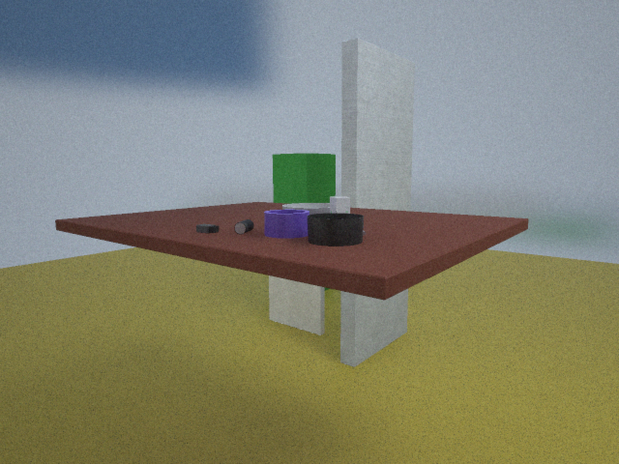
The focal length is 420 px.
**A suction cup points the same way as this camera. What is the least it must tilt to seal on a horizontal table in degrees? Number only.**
81

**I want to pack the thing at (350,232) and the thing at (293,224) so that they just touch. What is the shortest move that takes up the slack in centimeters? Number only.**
3

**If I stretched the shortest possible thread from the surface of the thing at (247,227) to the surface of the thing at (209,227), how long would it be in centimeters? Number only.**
4

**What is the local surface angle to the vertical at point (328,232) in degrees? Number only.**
2

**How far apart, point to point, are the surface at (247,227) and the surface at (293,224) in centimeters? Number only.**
11

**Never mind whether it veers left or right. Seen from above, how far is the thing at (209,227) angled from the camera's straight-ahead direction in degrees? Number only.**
57

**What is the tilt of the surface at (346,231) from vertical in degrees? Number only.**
2

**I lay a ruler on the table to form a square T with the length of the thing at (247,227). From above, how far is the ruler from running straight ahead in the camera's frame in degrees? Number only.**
78

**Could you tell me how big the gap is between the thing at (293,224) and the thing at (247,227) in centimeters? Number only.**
4

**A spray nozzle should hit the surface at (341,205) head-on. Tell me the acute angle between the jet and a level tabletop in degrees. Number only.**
0

